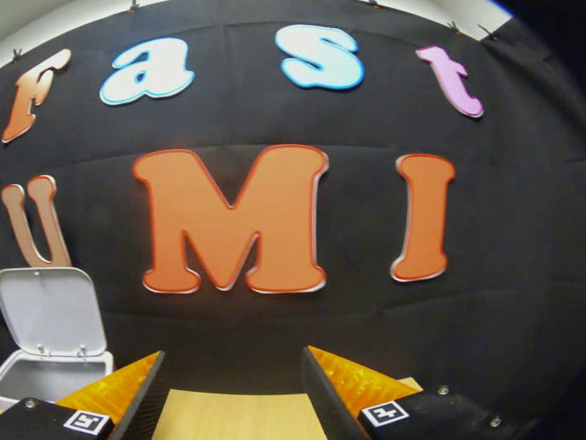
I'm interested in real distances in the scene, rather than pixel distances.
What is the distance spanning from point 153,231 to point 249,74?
37.3 cm

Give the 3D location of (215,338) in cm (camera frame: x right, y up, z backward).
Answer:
(-14.0, -26.1, -45.2)

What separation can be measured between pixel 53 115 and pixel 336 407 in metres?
0.76

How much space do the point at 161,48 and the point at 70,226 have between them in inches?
19.11

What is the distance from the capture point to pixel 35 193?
37.8 centimetres

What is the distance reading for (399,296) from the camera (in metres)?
0.47

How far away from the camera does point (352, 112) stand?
17.19 inches

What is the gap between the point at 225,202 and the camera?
0.42 m

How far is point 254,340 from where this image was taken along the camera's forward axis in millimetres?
458

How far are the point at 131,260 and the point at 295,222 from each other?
31.8 centimetres

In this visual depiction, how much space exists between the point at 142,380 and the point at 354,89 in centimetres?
53.3

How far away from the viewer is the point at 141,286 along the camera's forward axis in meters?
0.44

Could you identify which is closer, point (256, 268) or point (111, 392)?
point (111, 392)

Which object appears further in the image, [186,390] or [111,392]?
[186,390]

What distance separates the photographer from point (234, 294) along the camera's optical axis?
1.459 feet

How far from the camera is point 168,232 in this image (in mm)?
421

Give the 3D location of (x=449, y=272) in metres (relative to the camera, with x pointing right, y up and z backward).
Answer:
(0.333, -0.109, -0.479)

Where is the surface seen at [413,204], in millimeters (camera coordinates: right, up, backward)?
(224, 34, -458)

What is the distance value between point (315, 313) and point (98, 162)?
537 mm

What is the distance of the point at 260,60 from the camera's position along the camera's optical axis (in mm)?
421

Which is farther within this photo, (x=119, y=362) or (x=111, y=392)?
(x=119, y=362)
